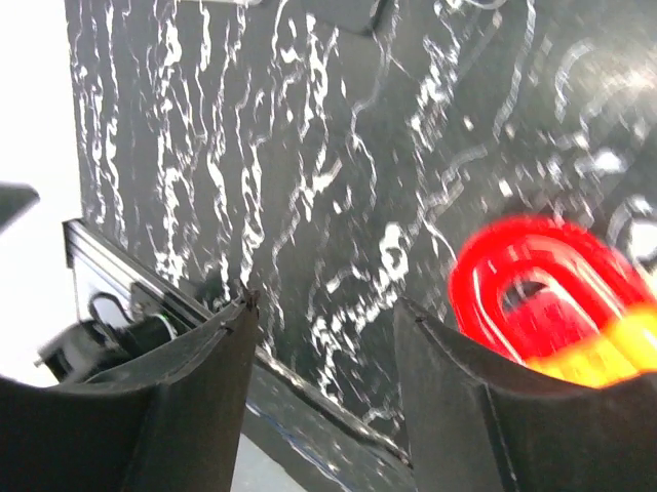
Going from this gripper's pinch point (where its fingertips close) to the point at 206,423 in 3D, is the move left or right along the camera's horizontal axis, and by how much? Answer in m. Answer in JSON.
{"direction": "left", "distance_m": 0.026}

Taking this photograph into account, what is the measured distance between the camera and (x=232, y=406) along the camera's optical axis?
112mm

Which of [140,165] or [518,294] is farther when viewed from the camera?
[140,165]

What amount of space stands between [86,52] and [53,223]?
0.307 meters

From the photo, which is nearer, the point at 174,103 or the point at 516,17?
the point at 516,17

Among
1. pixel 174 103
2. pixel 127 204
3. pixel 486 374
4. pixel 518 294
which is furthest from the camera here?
pixel 127 204

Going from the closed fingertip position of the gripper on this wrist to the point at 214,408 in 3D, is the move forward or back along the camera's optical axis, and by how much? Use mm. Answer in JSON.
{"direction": "back", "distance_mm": 55}

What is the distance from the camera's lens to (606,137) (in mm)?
221

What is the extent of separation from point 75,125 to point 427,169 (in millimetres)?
550

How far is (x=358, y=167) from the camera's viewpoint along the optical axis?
320 mm

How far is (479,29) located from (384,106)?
0.078 metres

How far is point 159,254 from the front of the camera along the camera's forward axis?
0.538 metres

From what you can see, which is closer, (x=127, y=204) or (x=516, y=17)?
(x=516, y=17)

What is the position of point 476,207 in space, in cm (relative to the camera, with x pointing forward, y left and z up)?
(27.4, -10.1, 2.9)

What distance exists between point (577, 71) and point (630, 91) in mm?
29

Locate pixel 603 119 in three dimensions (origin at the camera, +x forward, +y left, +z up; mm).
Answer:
(220, -152, 72)

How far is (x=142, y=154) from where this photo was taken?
50.1 centimetres

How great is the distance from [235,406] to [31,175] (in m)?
0.681

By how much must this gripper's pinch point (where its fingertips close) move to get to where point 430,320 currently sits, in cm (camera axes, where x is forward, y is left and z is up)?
(-3.4, -3.1, 0.0)

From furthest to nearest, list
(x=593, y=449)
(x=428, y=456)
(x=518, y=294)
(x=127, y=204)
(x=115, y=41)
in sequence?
(x=127, y=204) → (x=115, y=41) → (x=518, y=294) → (x=428, y=456) → (x=593, y=449)

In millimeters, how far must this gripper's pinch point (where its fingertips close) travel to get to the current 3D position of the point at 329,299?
229

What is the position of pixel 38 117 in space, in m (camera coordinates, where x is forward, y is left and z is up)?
(0.588, 0.430, 0.197)

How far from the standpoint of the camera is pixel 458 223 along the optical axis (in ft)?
0.933

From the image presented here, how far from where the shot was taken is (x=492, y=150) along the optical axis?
258 mm

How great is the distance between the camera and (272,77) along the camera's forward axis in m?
0.348

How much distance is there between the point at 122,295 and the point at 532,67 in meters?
0.634

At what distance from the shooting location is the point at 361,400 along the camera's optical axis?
1.261ft
